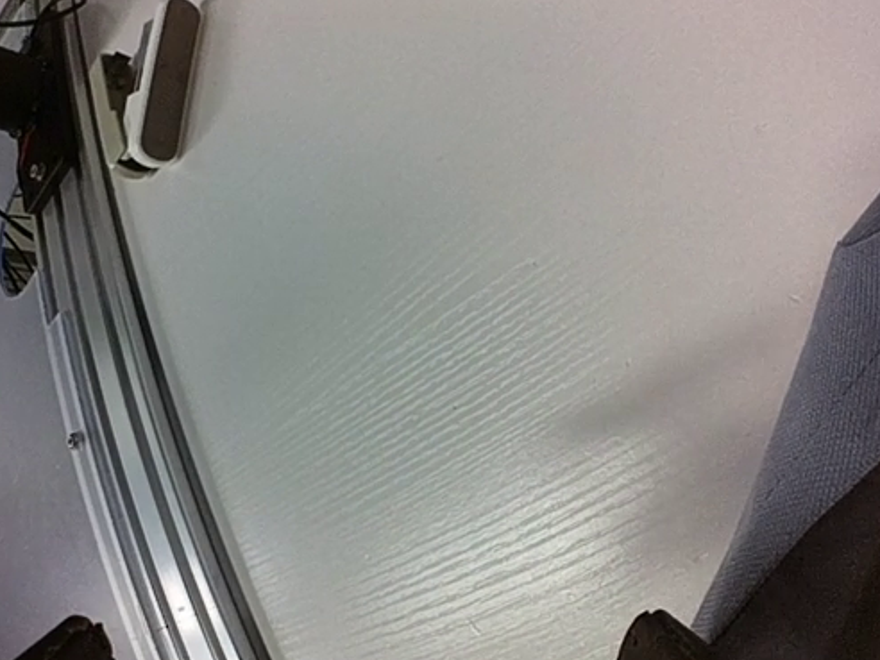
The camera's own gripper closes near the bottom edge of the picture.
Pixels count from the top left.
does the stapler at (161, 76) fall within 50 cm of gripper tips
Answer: yes
